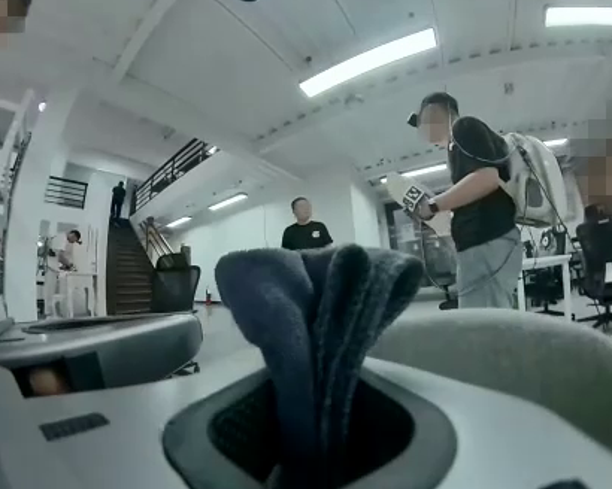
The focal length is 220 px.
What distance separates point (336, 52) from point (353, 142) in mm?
1754

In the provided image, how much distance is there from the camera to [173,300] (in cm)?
181.5

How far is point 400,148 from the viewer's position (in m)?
3.679

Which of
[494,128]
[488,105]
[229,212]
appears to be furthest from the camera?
[229,212]

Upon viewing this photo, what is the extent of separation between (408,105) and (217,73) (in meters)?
2.350

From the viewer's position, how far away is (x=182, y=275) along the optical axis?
193.6 cm

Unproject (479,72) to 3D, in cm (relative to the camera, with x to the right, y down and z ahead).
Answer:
(179.6, -181.3, 164.5)

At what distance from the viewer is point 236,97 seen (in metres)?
2.307

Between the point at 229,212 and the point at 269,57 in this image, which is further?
the point at 229,212

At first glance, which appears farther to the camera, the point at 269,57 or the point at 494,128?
the point at 494,128

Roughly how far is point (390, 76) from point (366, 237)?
8.745ft

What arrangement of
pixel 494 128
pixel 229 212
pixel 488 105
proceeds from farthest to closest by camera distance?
1. pixel 229 212
2. pixel 494 128
3. pixel 488 105

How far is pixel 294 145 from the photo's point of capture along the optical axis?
345.1 cm

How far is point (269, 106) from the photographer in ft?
8.284

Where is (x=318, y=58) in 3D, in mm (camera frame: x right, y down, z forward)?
(112, -1830, 1860)

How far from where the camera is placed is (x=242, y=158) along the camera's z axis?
3.247m

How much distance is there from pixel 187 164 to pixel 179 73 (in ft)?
11.085

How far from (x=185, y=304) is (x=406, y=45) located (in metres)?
2.790

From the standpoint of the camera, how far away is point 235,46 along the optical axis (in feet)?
5.406

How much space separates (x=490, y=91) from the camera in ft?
6.866

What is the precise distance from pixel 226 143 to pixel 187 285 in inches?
77.06

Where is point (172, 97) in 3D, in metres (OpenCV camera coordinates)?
(-1.526, -1.668, 2.106)
